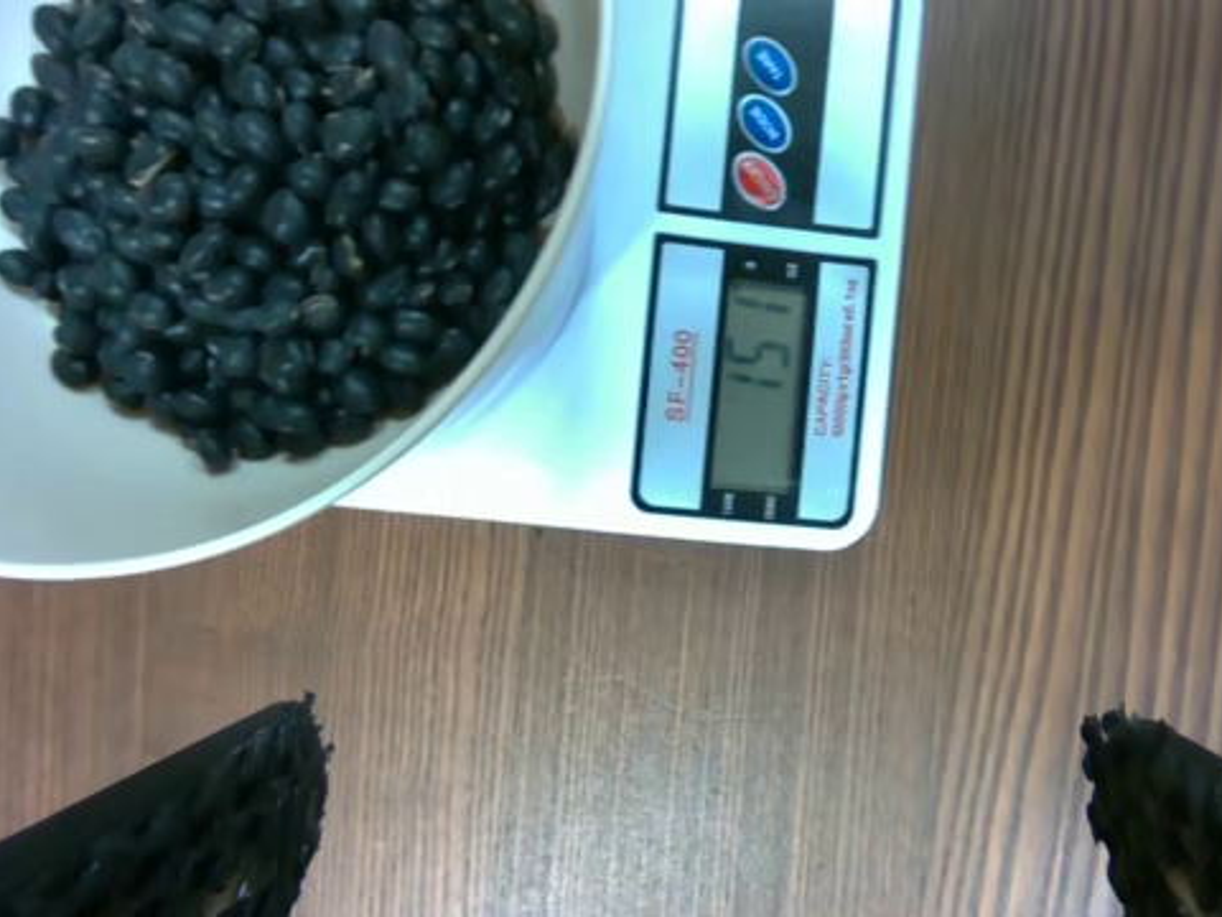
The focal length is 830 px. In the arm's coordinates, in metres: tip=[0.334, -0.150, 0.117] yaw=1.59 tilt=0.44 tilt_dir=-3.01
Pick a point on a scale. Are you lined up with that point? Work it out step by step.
Scale: at (548, 459)
Going straight down, the gripper lands at: (750, 581)
Gap right in the image ≈ -0.049 m
Gap up in the image ≈ 0.032 m
Image right, in the arm's axes = (cos(yaw), sin(yaw)) = (cos(1.59), sin(1.59)) = (-0.019, 1.000)
Image up, in the arm's axes = (-sin(yaw), cos(yaw)) = (-1.000, -0.019)
Move = gap right × image right + gap up × image up = -0.049 × (-0.019, 1.000) + 0.032 × (-1.000, -0.019) = (-0.031, -0.050) m
New position = tip + move = (0.334, -0.150) + (-0.031, -0.050) = (0.303, -0.200) m
Length of the move = √((-0.031)² + (-0.050)²) = 0.059 m
Lined up (within 0.02 m)? 0.059 ≥ 0.02, so no
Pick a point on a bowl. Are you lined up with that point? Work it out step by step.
Bowl: at (64, 510)
Going straight down, the gripper lands at: (750, 581)
Gap right in the image ≈ -0.120 m
Gap up in the image ≈ 0.022 m
Image right, in the arm's axes = (cos(yaw), sin(yaw)) = (cos(1.59), sin(1.59)) = (-0.019, 1.000)
Image up, in the arm's axes = (-sin(yaw), cos(yaw)) = (-1.000, -0.019)
Move = gap right × image right + gap up × image up = -0.120 × (-0.019, 1.000) + 0.022 × (-1.000, -0.019) = (-0.020, -0.120) m
New position = tip + move = (0.334, -0.150) + (-0.020, -0.120) = (0.314, -0.270) m
Length of the move = √((-0.020)² + (-0.120)²) = 0.122 m
Lined up (within 0.02 m)? 0.122 ≥ 0.02, so no
